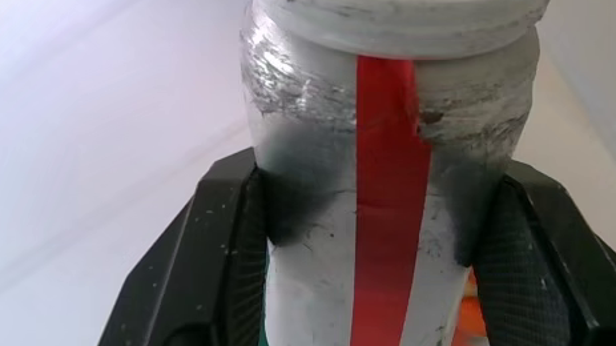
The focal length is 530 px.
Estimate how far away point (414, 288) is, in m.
0.087
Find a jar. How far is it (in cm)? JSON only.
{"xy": [397, 4], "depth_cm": 5.8}
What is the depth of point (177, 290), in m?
0.062
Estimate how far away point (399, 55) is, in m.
0.061
